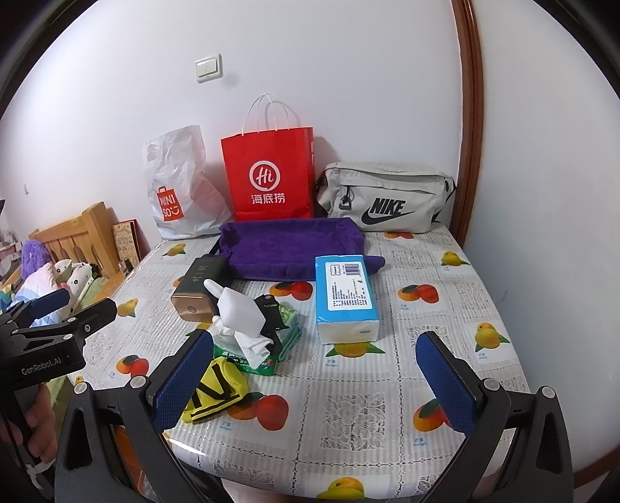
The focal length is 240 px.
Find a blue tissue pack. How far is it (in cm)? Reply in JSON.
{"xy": [345, 298], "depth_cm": 35.3}
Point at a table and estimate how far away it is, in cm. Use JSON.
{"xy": [445, 271], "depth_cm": 48.1}
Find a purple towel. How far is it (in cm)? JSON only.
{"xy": [290, 245], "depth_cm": 58.6}
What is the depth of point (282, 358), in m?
0.331
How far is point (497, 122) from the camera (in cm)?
43.2
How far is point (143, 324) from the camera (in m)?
0.380
